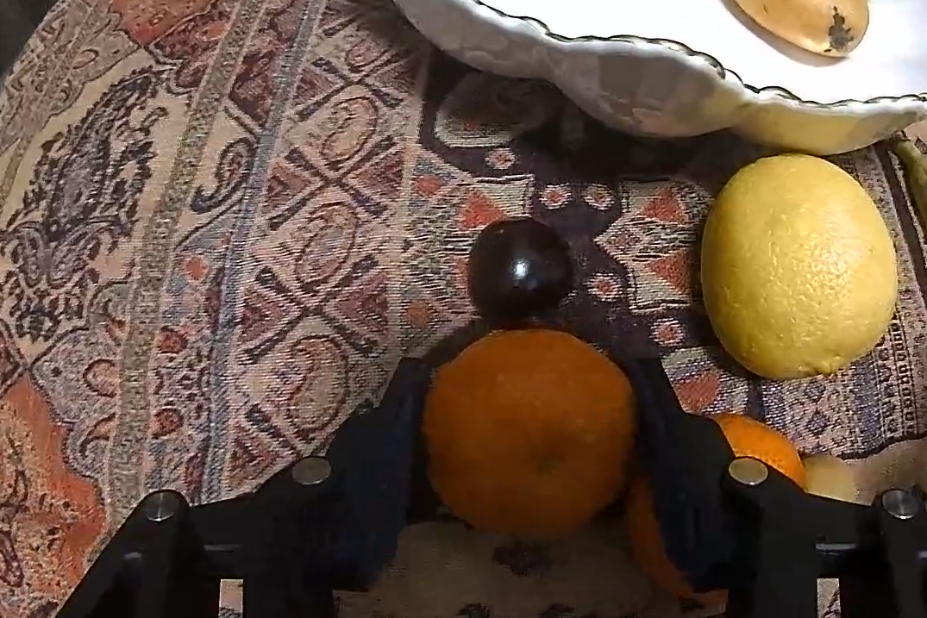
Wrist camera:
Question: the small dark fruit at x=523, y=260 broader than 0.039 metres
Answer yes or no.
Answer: no

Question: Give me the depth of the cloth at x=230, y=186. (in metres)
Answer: 0.155

